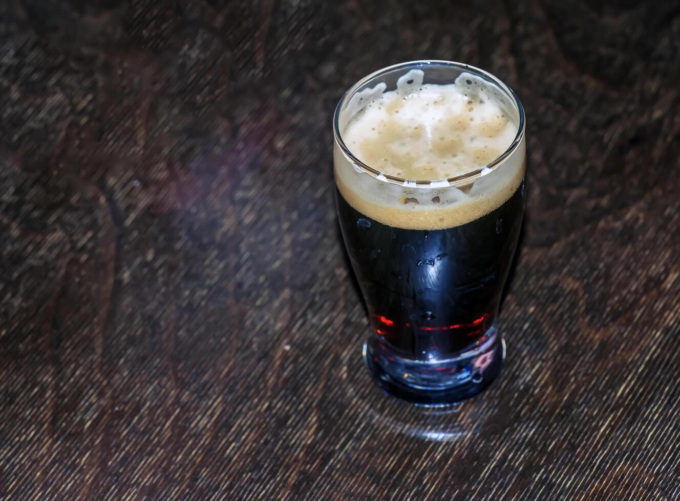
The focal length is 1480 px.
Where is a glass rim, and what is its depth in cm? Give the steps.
Position in the image: (429, 181)
Endpoints: (333, 128), (524, 128)
Size in pixels = 524 - 333 = 191 px
True size ~ 7.7 cm
Depth = focal length * true size / size in pixels = 1480 * 7.7 / 191 = 59.7 cm
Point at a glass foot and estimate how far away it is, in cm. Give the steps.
Position in the image: (437, 374)
Endpoints: (374, 379), (499, 370)
Size in pixels = sqrt((499 - 374)**2 + (379 - 370)**2) = 125 px
True size ~ 5.8 cm
Depth = focal length * true size / size in pixels = 1480 * 5.8 / 125 = 68.7 cm
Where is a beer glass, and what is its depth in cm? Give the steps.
Position in the image: (431, 234)
Endpoints: (428, 60), (433, 405)
Size in pixels = sqrt((433 - 428)**2 + (405 - 60)**2) = 345 px
True size ~ 14.9 cm
Depth = focal length * true size / size in pixels = 1480 * 14.9 / 345 = 63.9 cm
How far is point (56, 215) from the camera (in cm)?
76.0
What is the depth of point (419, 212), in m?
0.60
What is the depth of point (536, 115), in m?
0.79
